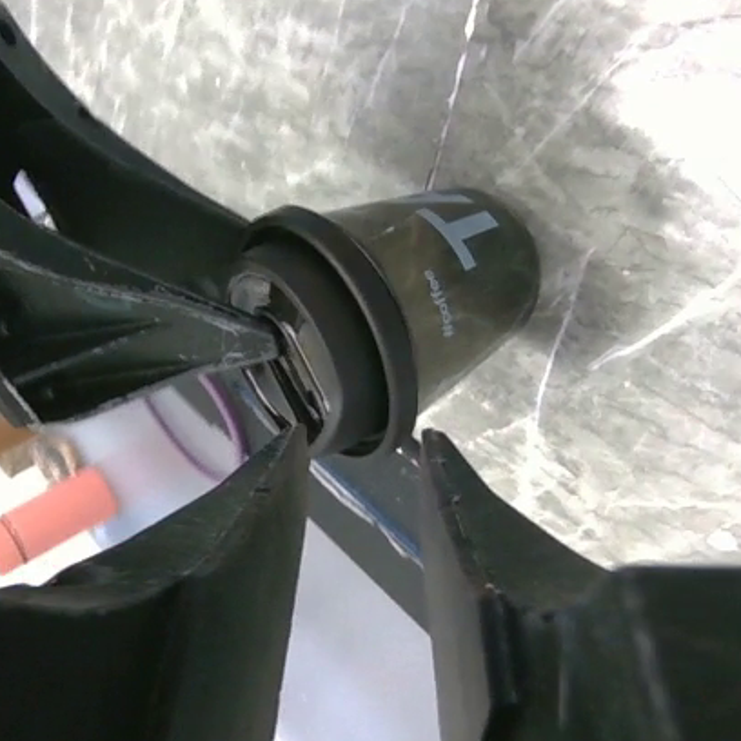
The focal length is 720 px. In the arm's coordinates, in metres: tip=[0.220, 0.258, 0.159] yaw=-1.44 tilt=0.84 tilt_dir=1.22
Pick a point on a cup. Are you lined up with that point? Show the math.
Cup: pixel (454, 280)
Going straight down, the gripper lands at: (682, 256)
Error right in the image ≈ -0.046 m
Error up in the image ≈ -0.004 m
Image right, in the arm's axes = (cos(yaw), sin(yaw)) = (cos(-1.44), sin(-1.44)) = (0.130, -0.991)
Image up, in the arm's axes = (-sin(yaw), cos(yaw)) = (0.991, 0.130)
Move = error right * image right + error up * image up = -0.046 * (0.130, -0.991) + (-0.004) * (0.991, 0.130) = (-0.010, 0.045) m
Goal = tip + move = (0.220, 0.258) + (-0.010, 0.045) = (0.210, 0.303) m
Distance to move = sqrt((-0.010)^2 + 0.045^2) = 0.046 m
Lined up (within 0.02 m)? 0.046 >= 0.02, so no
